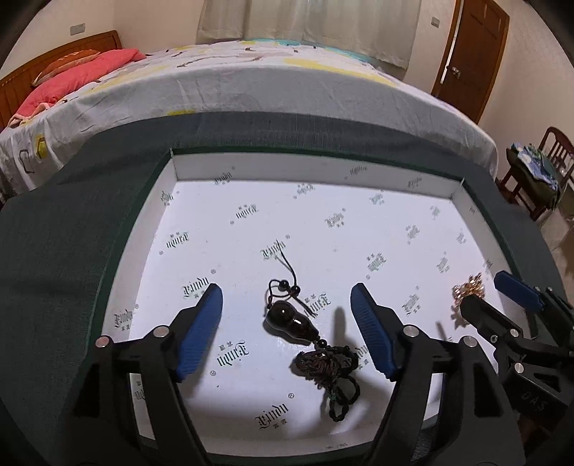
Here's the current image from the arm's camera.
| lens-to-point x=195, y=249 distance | 14.5 cm |
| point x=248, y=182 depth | 19.4 cm |
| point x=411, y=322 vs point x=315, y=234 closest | point x=411, y=322 |
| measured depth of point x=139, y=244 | 12.6 cm |
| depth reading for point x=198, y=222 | 16.0 cm |
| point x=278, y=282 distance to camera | 13.7 cm |
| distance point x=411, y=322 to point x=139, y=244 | 19.3 cm |
